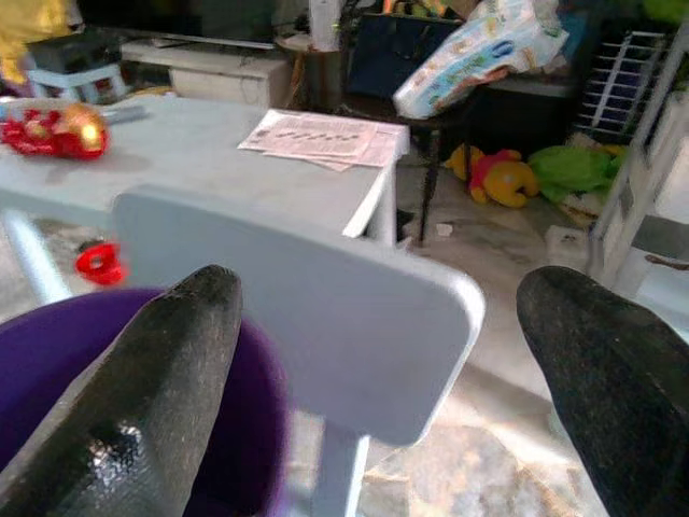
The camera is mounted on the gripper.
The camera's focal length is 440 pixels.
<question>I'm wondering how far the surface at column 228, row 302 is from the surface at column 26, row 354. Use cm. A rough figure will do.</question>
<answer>The vector from the surface at column 26, row 354 to the surface at column 228, row 302 has a length of 36 cm.</answer>
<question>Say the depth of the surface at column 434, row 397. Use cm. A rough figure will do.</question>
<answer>The surface at column 434, row 397 sits 38 cm from the camera.</answer>
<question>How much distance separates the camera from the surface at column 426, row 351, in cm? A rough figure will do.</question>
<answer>From the lens, the surface at column 426, row 351 is about 36 cm away.</answer>
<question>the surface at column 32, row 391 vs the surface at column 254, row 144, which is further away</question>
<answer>Of the surface at column 32, row 391 and the surface at column 254, row 144, the one sitting further away is the surface at column 254, row 144.</answer>
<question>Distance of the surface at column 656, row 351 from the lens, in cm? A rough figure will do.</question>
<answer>Along the camera's viewing axis, the surface at column 656, row 351 is 6 cm out.</answer>
